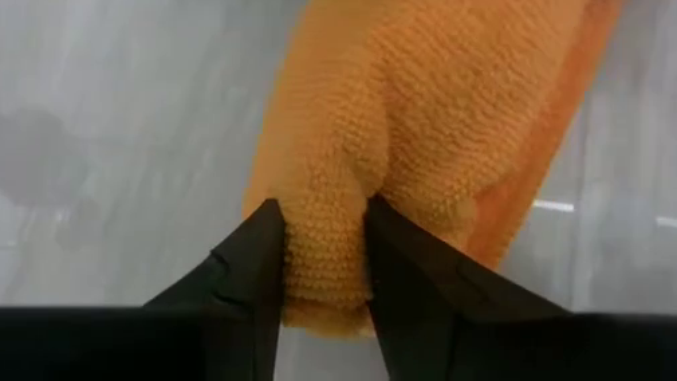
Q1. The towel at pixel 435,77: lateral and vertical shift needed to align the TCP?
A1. 2.2 centimeters to the right, then 3.5 centimeters up

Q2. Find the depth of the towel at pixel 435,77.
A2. 9.5 centimeters

